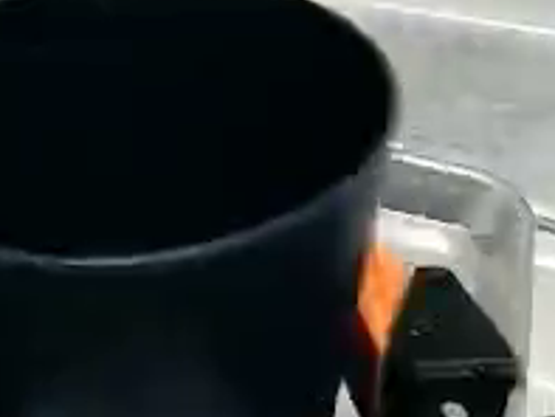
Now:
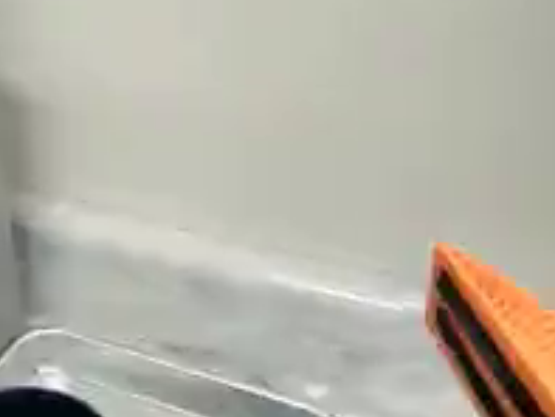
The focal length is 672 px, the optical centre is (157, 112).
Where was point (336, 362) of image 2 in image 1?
[503, 124]
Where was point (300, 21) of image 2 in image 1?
out of view
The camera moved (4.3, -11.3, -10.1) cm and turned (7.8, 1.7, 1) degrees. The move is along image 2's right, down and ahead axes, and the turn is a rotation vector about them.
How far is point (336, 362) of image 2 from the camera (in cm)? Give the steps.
In image 1: (503, 124)
Lens distortion: small
With the camera's turn undone = (503, 124) rotated by (-7.8, -1.7, -1) degrees = (483, 210)
Parallax in y = 210 - 362 = -152 px
Pixels from centre = 210 - 112 = 98 px
Depth = (focal length * move down - pixels from centre * move ahead) / parallax = (672 * (-11.3) - 98 * (-10.1)) / (-152) = (-7593.6 - (-989.8)) / (-152) = -6603.8 / (-152) = 43.4 cm
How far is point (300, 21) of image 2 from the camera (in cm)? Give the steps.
In image 1: out of view, so can't triangulate
Depth by eye ~ 38.9 cm
